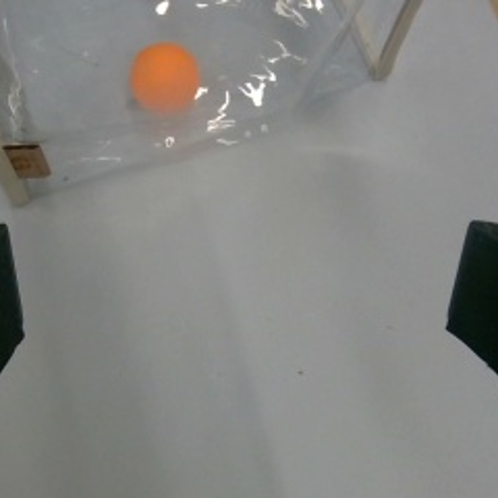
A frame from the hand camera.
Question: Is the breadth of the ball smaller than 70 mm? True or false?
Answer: true

